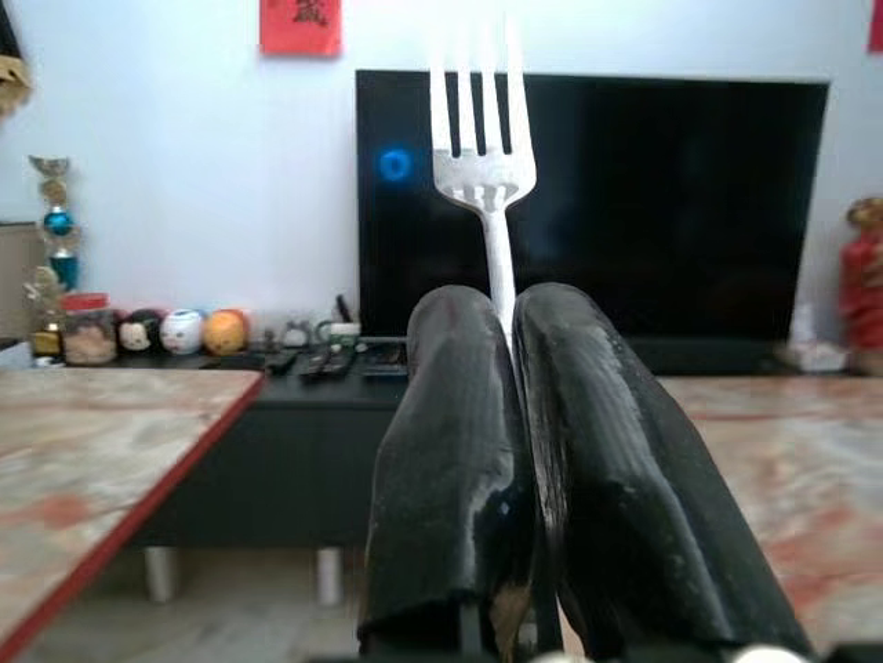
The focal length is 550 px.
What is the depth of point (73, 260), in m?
1.431
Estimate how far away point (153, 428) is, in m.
0.604
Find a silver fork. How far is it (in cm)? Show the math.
Location: (491, 180)
Endpoints: (439, 191), (535, 178)
Span in pixels = √((535 - 439)² + (191 - 178)²) = 97 px
Actual span ≈ 2.2 cm
Distance = focal length × actual span / span in pixels = 550 × 2.2 / 97 = 12.5 cm
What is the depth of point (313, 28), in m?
1.312
